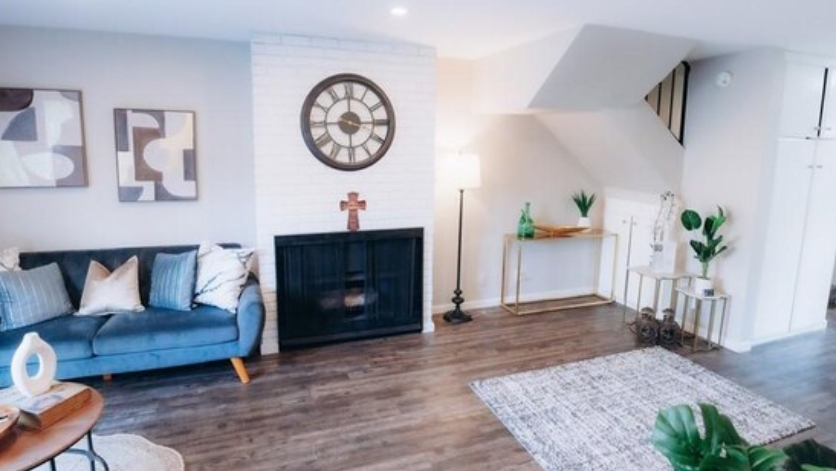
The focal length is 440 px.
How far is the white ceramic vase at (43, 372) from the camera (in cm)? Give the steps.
Opposite edges: (33, 332), (33, 397)
True size ~ 28.4 cm
Apparent size = 397 - 332 = 65 px
Distance = focal length * true size / apparent size = 440 * 28.4 / 65 = 192.2 cm
